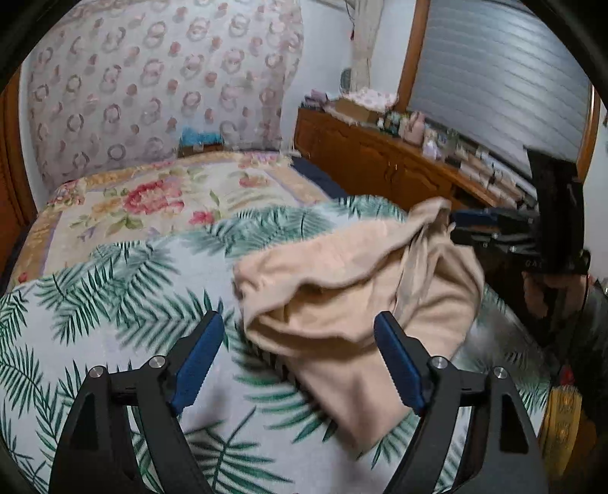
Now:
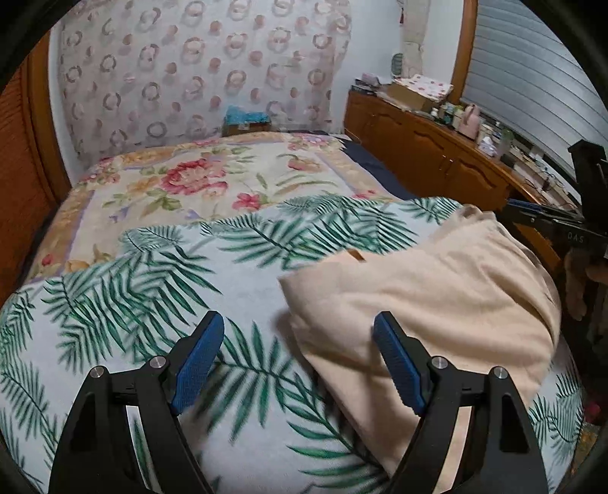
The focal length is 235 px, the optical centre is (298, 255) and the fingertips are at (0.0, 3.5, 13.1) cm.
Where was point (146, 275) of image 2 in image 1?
[125, 267]
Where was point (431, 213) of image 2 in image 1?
[354, 210]
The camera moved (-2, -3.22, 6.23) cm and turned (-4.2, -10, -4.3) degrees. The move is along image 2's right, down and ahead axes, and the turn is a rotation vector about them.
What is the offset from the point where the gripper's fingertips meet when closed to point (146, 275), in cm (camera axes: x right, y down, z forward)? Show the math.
Match in image 1: (125, 267)
Lens distortion: too large to triangulate
Depth ≈ 16.1 cm
Right of the camera ≈ -12.3 cm
Down from the camera ≈ 1.6 cm
From the fingertips = (right, down, depth) - fingertips = (-12.3, 1.6, 16.1) - (0.0, 3.5, 13.1) = (-12.3, -1.9, 3.0) cm
Would closing now pinch that exact spot? no
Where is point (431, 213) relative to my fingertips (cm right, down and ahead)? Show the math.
Match in image 1: (354, 210)
Lens distortion: too large to triangulate
Depth ≈ 26.6 cm
Right of the camera ≈ 17.4 cm
Down from the camera ≈ -5.5 cm
From the fingertips = (right, down, depth) - fingertips = (17.4, -5.5, 26.6) - (0.0, 3.5, 13.1) = (17.4, -9.0, 13.5) cm
Would closing now pinch that exact spot? no
